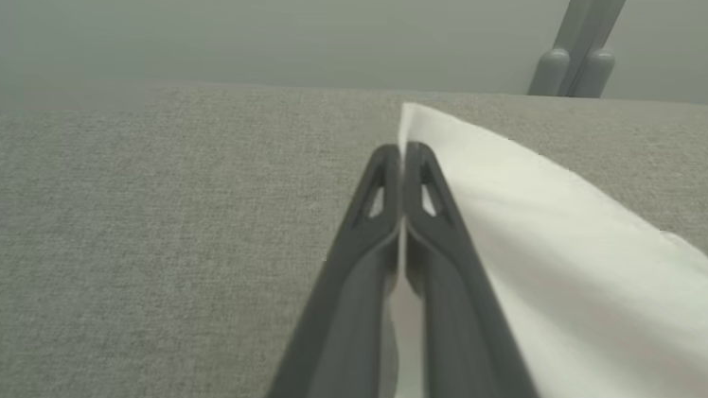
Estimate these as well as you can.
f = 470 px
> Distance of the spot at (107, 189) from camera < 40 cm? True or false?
true
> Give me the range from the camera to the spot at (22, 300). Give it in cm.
18.4 cm
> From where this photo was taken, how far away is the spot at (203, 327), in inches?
7.0 in
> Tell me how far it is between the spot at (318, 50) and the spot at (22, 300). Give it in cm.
43.2 cm
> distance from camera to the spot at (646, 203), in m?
0.228 m
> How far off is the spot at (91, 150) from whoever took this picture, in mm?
240 mm
